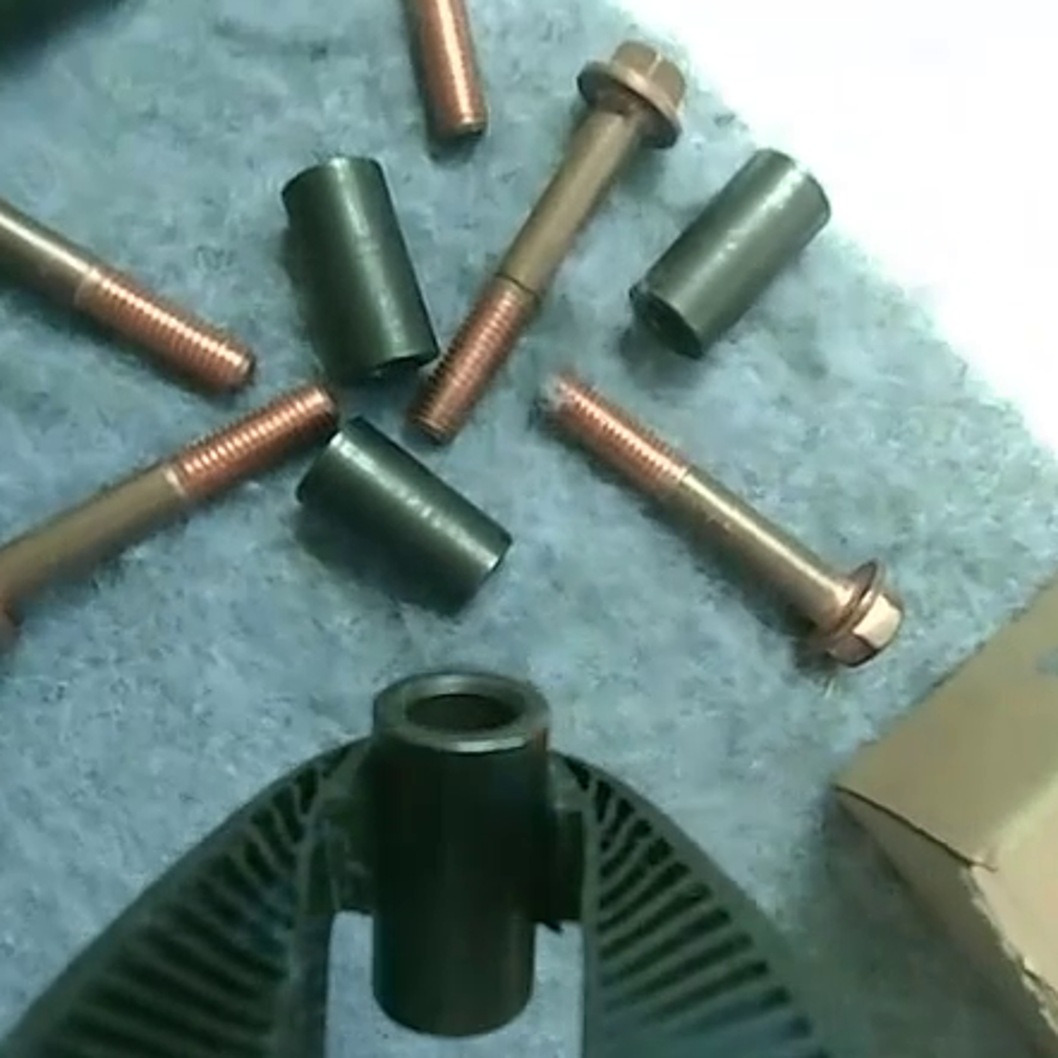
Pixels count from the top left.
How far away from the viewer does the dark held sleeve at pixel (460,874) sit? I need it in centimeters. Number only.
11.2

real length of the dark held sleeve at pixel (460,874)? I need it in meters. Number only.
0.039

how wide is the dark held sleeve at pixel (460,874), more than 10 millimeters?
yes

